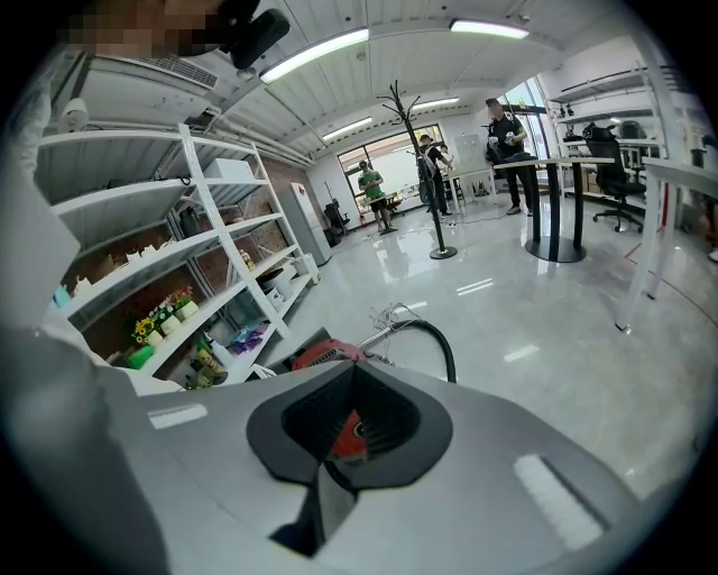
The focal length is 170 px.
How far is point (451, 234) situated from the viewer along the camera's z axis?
2.014 metres

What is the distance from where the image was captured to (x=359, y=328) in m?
1.116

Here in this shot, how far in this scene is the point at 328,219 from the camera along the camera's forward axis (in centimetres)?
501.5

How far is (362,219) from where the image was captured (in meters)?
4.993

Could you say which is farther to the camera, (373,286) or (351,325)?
(373,286)

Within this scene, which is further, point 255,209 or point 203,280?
point 255,209

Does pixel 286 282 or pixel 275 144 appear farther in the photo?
pixel 275 144

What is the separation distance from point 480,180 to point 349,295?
5089mm

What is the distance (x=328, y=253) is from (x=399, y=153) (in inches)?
146.61

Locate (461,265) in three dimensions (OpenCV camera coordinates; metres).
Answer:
(0.874, -0.174, 1.305)

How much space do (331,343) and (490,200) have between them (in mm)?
4458

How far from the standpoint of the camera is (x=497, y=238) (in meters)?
1.449

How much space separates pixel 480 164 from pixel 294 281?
5.953 meters

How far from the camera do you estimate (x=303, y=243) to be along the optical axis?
109.19 inches

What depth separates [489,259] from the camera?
1203mm

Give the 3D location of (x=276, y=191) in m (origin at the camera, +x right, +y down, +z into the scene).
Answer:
(-1.654, -1.906, 2.958)

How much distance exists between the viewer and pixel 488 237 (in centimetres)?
154.5

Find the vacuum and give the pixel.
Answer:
(320,355)
